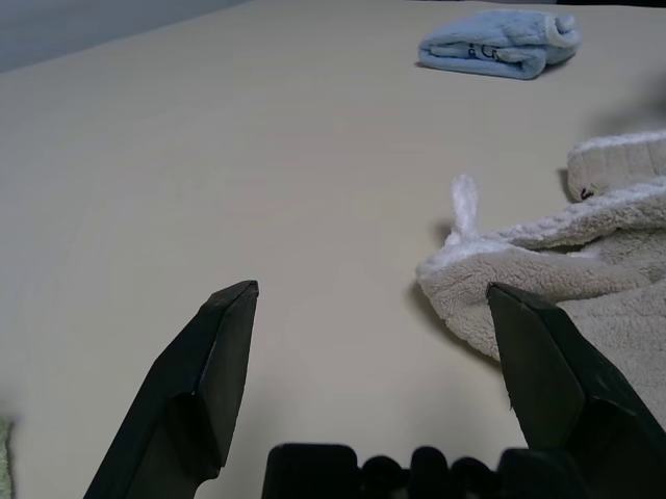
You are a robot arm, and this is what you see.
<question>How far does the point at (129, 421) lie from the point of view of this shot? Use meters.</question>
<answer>0.070</answer>
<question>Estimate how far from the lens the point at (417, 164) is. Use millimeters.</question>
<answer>335</answer>
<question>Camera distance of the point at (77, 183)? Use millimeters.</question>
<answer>379</answer>
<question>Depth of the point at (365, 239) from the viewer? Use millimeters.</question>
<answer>271</answer>
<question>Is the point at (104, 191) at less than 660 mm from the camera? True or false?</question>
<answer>true</answer>
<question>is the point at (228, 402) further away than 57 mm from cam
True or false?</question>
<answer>true</answer>
